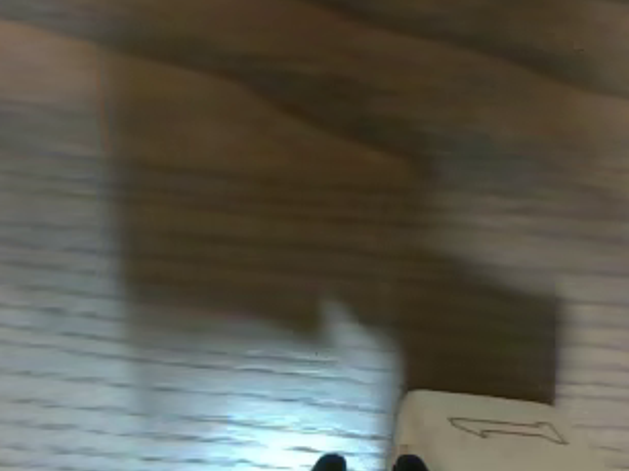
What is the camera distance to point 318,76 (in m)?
0.11

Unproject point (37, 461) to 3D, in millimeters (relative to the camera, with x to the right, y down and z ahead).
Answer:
(-48, 40, 118)

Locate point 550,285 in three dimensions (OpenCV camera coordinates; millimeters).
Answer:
(42, 9, 117)

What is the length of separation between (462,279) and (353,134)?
0.104 feet

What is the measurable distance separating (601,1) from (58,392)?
11.2cm

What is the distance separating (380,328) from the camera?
0.382 ft

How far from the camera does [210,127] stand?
0.356ft

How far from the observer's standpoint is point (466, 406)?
0.374 ft

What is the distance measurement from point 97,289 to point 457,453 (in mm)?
64

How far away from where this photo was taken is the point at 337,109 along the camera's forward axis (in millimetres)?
109

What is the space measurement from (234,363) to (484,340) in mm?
45

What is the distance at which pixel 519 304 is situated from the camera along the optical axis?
0.12 metres

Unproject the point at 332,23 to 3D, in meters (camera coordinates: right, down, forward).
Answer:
(0.003, -0.033, 0.106)

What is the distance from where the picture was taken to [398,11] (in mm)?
106

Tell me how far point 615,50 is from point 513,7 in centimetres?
1.9

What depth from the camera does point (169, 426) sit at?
118mm

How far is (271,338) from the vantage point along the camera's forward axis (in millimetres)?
116
